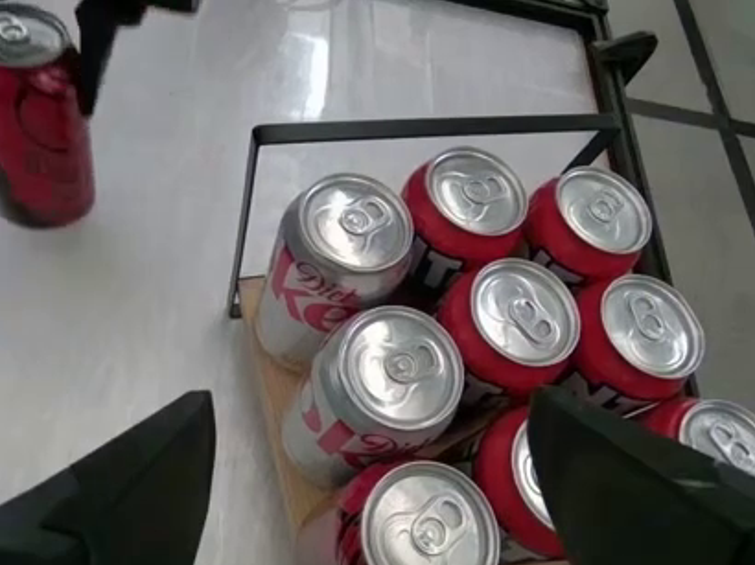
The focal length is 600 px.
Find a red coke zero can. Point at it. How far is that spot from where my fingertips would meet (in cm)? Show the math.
Where the fingertips would meet: pixel (374, 431), depth ≈ 10.9 cm
Red coke zero can: pixel (641, 343), depth ≈ 28.0 cm
Forward = object depth - fingertip depth = 28.0 - 10.9 = 17.1 cm
Right of the fingertips ≈ 14.2 cm
Down from the fingertips ≈ -1.2 cm
Straight-line distance = sqrt(forward^2 + right^2 + down^2) = sqrt(17.1^2 + 14.2^2 + (-1.2)^2) = 22.3 cm
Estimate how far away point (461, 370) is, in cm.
25.4
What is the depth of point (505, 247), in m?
0.297
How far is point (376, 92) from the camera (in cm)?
56.2
